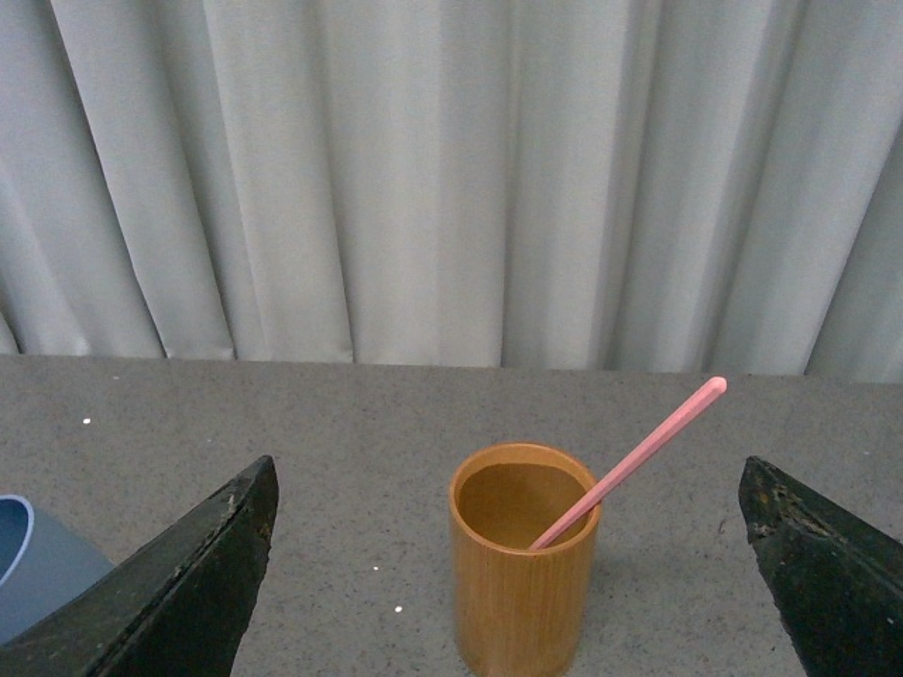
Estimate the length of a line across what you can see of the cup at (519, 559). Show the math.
True size ≈ 7.3 cm
Edge pixels: (453, 559), (591, 559)
Size in the image = 591 − 453 = 138 px
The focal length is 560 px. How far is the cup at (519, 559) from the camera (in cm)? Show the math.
Distance from the camera = focal length × true size / size in the image = 560 × 7.3 / 138 = 29.6 cm
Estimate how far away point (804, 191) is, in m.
0.557
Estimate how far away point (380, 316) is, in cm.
63.8
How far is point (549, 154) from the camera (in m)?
0.546
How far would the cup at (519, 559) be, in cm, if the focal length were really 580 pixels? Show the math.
Distance from the camera = focal length × true size / size in the image = 580 × 7.3 / 138 = 30.7 cm
